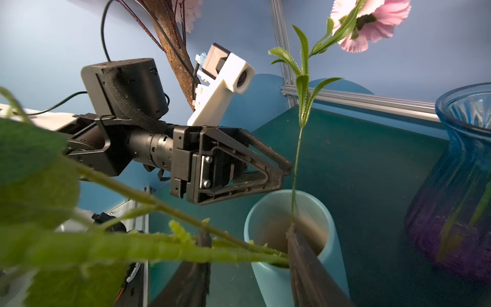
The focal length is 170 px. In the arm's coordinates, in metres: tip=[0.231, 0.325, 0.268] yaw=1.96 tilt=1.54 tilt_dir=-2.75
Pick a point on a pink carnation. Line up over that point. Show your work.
Pink carnation: at (371, 21)
Going straight down, the gripper lands: below the picture
Gap right in the picture ≈ 0.159 m
Gap up in the picture ≈ 0.161 m
Picture right, in the arm's axes = (cos(yaw), sin(yaw)) = (cos(1.96), sin(1.96)) = (-0.379, 0.925)
Picture up, in the arm's axes = (-sin(yaw), cos(yaw)) = (-0.925, -0.379)
Move = gap right · picture right + gap up · picture up = 0.159 · (-0.379, 0.925) + 0.161 · (-0.925, -0.379) = (-0.209, 0.086) m
Target = tip + move = (0.231, 0.325) + (-0.209, 0.086) = (0.022, 0.411) m
Length of the move = √((-0.209)² + 0.086²) = 0.226 m
Lined up before moving (within 0.02 m)? 0.226 ≥ 0.02, so no
